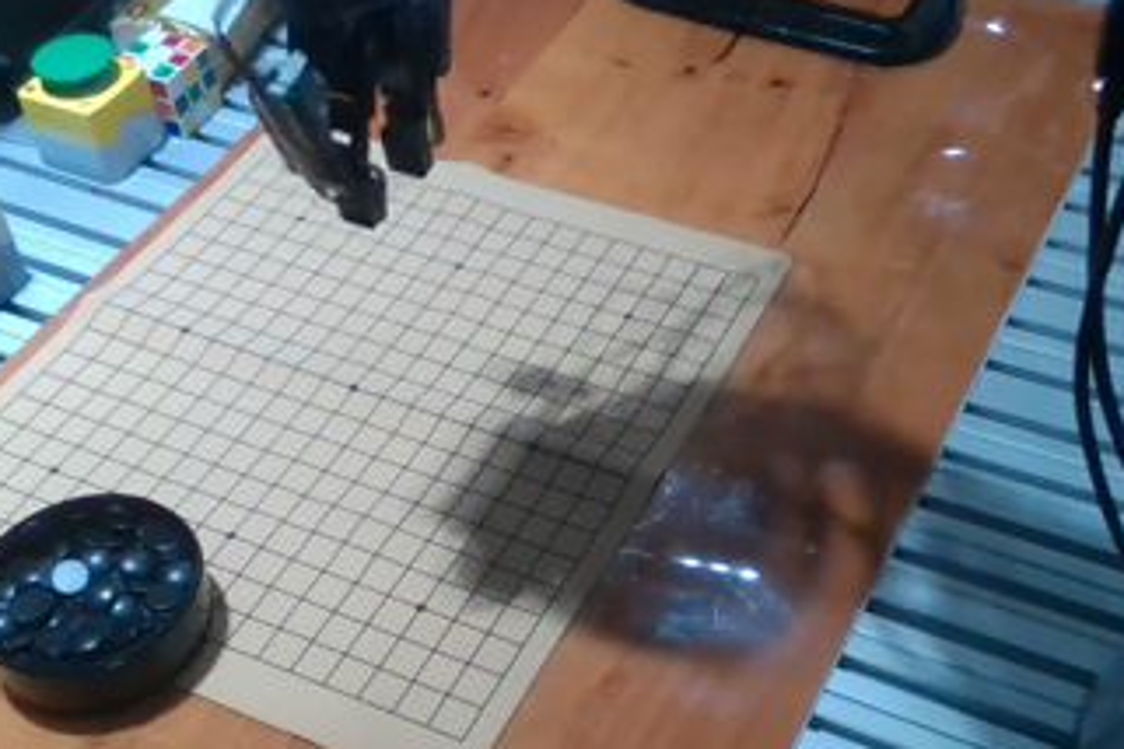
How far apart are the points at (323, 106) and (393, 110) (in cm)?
6.4
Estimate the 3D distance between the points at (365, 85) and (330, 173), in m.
0.045
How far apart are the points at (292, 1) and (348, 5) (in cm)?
2.7
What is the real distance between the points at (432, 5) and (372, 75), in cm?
6.6
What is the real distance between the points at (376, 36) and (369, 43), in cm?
1.9
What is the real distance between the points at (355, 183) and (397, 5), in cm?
8.9
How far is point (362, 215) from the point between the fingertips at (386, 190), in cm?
3.3
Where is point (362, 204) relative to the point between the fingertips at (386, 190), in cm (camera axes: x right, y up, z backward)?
-0.8, -1.3, 3.1
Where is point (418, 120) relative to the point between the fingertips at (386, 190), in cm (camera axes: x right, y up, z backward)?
1.8, 3.4, 1.3
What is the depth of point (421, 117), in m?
0.837
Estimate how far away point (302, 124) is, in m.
0.749
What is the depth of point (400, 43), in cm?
78.7
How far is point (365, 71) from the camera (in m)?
0.769
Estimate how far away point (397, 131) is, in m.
0.853
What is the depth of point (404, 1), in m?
0.790
